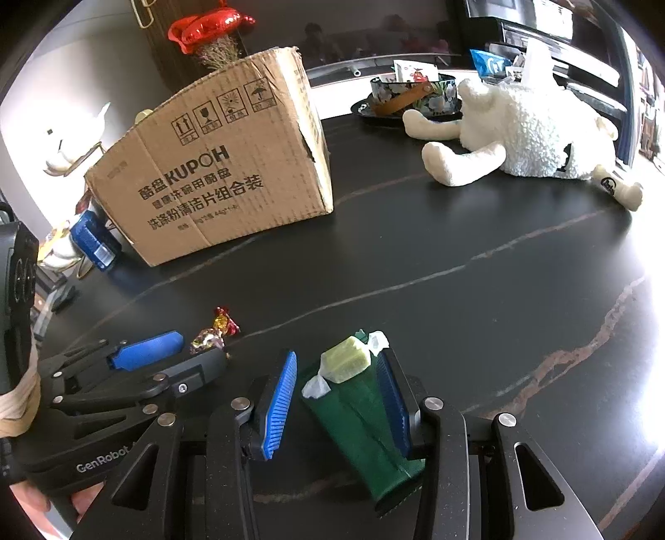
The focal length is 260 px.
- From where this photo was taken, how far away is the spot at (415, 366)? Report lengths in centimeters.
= 14
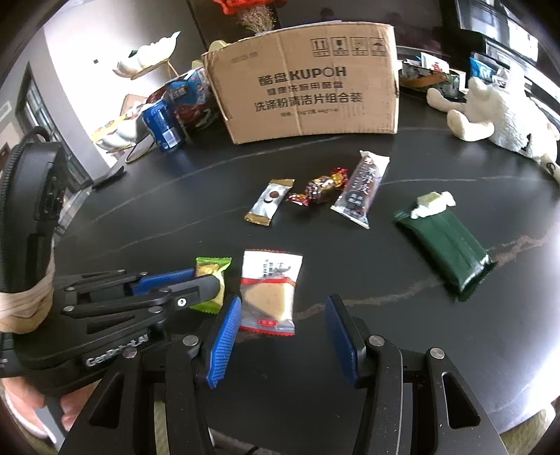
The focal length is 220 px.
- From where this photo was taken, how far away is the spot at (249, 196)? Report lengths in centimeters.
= 22
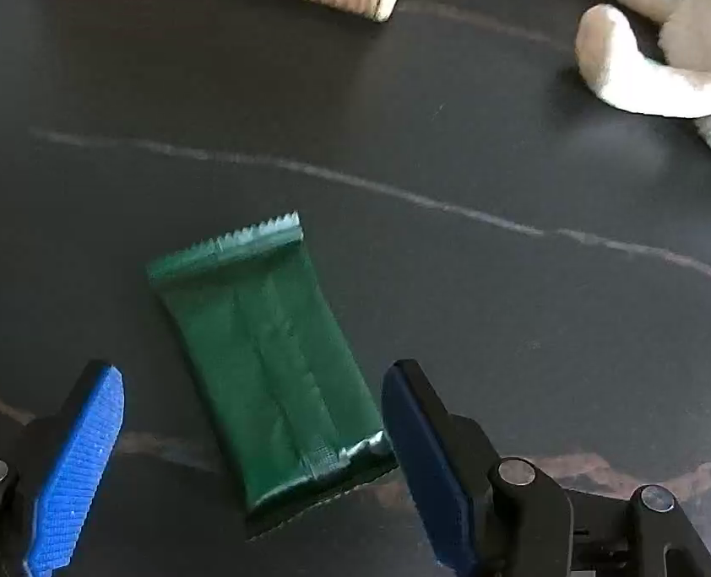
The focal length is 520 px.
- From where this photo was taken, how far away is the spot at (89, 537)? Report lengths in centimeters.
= 13
